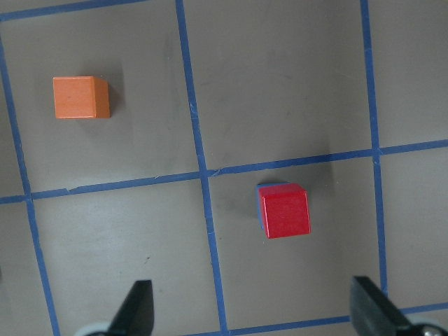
Are the gripper fingertips closer than 40 centimeters to the red block?
1. No
2. Yes

2. Yes

